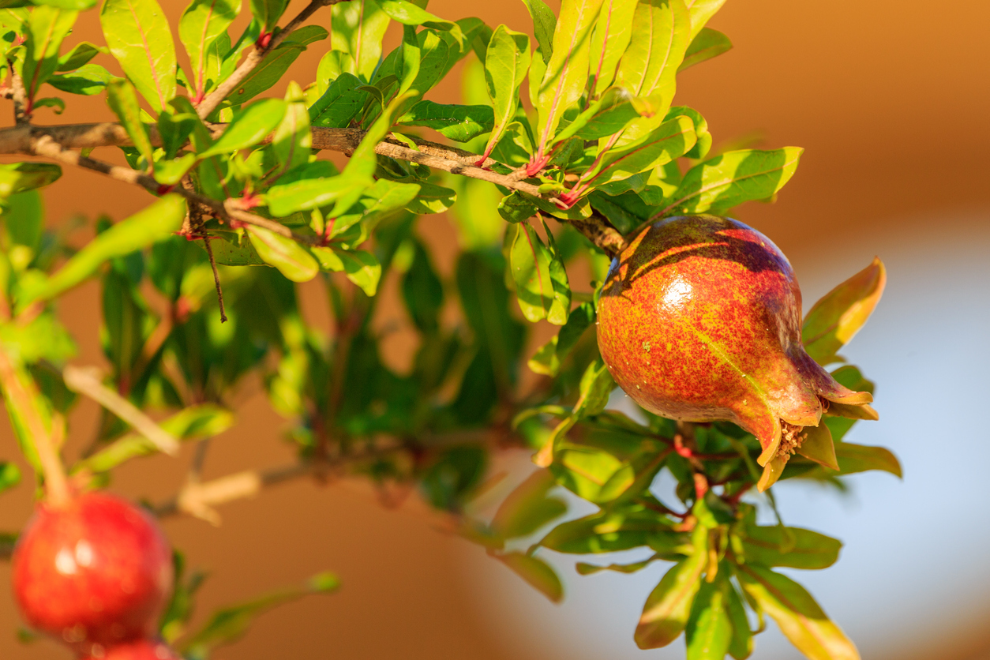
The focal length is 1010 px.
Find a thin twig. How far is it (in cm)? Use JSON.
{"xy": [119, 406], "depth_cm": 21.8}
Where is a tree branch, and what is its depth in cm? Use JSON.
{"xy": [322, 143], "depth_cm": 26.6}
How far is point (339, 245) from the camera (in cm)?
25.5
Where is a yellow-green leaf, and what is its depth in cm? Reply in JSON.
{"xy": [842, 312], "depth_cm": 31.0}
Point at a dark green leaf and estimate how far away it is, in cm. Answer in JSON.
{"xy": [733, 180], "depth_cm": 28.9}
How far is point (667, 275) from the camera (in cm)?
26.4
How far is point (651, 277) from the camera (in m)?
0.266
